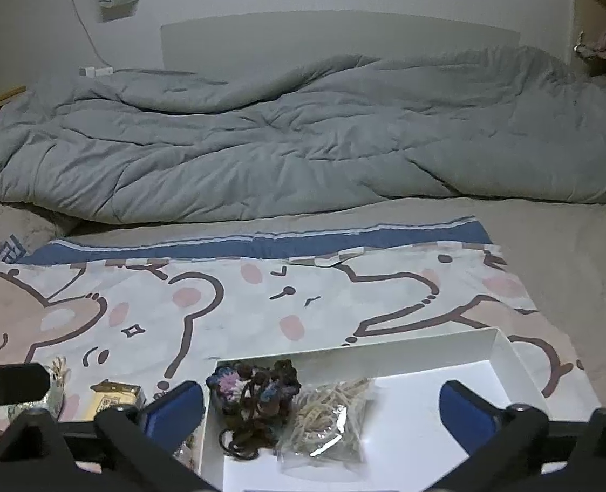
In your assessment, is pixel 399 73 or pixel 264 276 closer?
pixel 264 276

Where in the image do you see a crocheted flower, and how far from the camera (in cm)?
(251, 392), 34.8 cm

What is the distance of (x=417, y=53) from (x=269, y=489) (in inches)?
45.82

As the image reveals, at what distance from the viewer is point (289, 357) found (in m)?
0.405

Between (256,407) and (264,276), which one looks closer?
(256,407)

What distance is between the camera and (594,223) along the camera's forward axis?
0.703 m

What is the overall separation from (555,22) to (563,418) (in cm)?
139.5

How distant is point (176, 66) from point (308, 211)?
76.4cm

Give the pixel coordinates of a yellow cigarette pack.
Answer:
(111, 400)

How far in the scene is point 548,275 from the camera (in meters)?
0.571

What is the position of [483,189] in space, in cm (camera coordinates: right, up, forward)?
(38.6, 12.9, 80.3)

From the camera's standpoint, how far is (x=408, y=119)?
858 mm

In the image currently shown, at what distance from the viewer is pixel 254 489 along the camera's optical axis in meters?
0.317

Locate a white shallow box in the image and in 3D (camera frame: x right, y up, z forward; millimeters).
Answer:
(422,397), at (127, -160, 393)

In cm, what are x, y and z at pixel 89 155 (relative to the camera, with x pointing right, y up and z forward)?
(-46.8, 20.8, 78.3)

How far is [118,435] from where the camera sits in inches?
2.79

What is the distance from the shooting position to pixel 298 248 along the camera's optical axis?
0.668 m

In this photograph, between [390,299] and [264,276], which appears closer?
[390,299]

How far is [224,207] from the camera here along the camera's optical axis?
0.798 m

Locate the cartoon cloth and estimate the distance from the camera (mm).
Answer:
(262, 300), 554 mm

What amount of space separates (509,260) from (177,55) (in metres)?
1.123

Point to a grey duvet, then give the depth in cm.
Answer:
(316, 128), 90.9 cm
